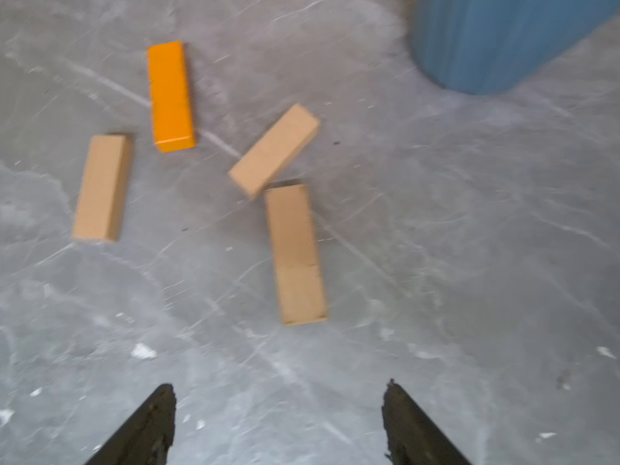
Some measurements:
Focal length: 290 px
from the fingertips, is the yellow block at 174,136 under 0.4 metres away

yes

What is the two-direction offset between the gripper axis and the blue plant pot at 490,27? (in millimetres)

137 millimetres to the right, then 117 millimetres up

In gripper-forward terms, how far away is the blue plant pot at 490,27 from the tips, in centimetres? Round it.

16 centimetres

